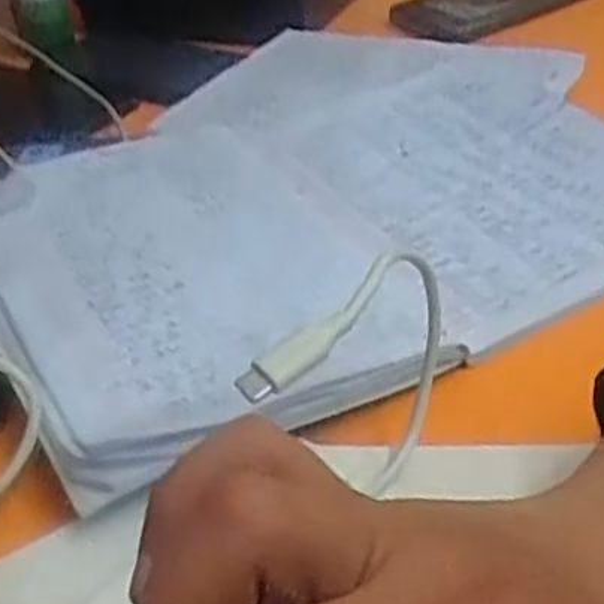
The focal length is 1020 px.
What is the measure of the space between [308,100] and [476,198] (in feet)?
0.516

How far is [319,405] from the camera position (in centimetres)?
37.6

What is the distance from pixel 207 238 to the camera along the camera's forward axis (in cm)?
45.7

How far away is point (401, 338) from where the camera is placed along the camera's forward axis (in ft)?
1.298

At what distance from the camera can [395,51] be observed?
25.53 inches

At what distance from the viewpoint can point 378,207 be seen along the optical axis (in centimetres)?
49.4

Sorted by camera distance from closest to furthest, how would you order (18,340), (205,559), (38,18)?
(205,559) → (18,340) → (38,18)

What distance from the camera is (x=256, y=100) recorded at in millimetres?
609

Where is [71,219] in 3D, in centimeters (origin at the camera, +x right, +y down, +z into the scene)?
(-10.3, -3.7, 47.0)

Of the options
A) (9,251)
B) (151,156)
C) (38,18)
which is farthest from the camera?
(38,18)

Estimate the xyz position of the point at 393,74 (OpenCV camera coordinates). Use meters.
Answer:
(0.056, -0.137, 0.616)

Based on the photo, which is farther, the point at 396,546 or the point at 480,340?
the point at 480,340

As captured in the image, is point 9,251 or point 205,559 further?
point 9,251

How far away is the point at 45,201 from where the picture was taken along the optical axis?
480 millimetres

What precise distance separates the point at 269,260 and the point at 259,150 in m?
0.117

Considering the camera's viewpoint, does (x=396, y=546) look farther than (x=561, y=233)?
No

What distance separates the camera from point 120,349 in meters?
0.399

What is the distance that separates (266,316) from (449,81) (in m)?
0.232

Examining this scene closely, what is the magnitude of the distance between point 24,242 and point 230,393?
138 mm

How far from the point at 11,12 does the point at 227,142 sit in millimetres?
293

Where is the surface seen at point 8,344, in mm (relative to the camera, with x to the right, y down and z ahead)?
(-115, 17, 410)

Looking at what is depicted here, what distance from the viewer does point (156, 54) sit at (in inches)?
29.70

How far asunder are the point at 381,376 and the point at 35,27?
0.484 meters
